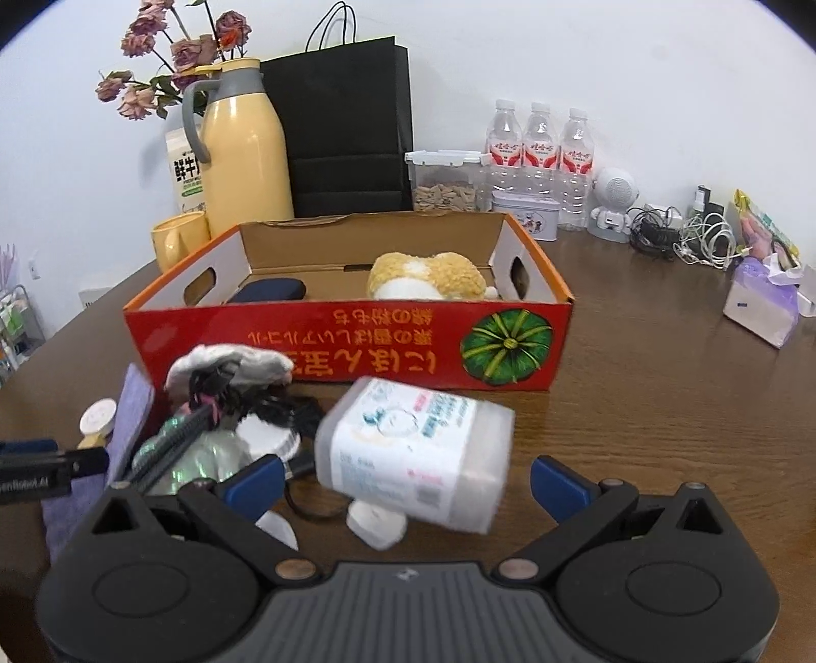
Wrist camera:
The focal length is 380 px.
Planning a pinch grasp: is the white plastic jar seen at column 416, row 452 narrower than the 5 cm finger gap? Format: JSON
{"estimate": false}

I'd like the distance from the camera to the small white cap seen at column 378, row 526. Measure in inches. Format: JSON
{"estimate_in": 6.7}

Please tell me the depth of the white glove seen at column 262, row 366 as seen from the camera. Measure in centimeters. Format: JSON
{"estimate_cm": 20.0}

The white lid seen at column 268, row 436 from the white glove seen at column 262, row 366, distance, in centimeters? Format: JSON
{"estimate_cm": 4.2}

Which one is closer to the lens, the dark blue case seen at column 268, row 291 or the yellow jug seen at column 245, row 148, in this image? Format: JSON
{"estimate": "dark blue case"}

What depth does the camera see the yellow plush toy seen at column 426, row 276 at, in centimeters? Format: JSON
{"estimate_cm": 29.2}

